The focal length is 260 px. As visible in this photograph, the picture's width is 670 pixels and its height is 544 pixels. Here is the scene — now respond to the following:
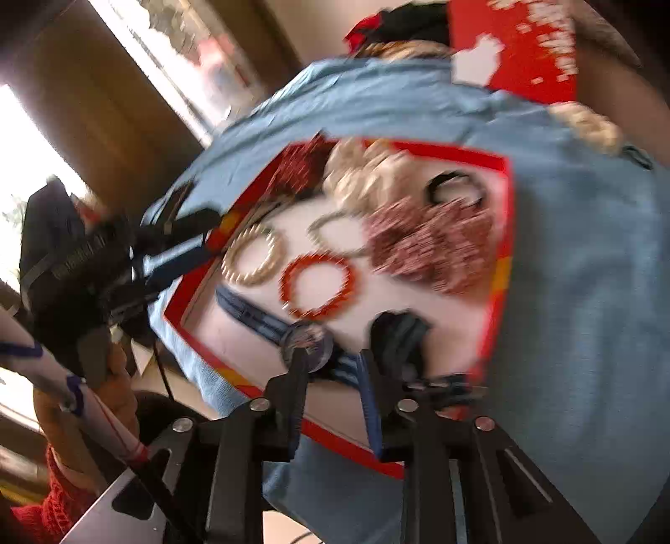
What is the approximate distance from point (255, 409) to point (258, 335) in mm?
125

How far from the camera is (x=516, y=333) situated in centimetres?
13.3

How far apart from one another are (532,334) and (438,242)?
3.55 inches

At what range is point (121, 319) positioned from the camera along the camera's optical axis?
16.6 cm

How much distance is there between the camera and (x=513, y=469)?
4.2 centimetres

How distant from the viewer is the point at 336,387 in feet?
0.508

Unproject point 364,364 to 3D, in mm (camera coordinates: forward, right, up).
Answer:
(102, 14, -31)

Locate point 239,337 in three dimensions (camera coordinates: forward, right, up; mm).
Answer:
(202, -76, -41)

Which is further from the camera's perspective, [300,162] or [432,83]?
[432,83]

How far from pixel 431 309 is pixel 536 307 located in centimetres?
7.9

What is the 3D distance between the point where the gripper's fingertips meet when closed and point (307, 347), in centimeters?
3.8

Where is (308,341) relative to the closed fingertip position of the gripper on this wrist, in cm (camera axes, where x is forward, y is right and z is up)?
(3.6, -1.6, 0.2)

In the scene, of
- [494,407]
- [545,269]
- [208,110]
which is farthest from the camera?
[208,110]

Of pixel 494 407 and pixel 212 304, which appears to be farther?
pixel 212 304

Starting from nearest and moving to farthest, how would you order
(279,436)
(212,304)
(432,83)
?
(279,436) → (212,304) → (432,83)

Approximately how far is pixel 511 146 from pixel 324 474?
14.14 inches

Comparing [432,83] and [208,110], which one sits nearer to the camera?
[432,83]

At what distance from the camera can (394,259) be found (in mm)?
159

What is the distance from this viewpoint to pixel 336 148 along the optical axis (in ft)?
0.717

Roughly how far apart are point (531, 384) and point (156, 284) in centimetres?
28.1

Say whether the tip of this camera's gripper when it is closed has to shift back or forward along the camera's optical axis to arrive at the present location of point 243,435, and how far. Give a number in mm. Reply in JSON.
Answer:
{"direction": "back", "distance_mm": 66}

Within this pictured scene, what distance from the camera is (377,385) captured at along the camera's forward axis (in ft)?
0.288

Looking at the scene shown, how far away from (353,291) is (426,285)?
0.051 m

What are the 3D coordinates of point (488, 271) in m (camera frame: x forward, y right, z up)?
(0.153, 0.108, 0.012)

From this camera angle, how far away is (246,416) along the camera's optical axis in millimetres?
71

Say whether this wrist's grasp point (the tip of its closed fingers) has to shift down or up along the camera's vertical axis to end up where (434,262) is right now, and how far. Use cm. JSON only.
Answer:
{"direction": "up", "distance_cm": 5.2}

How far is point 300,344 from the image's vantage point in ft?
0.547
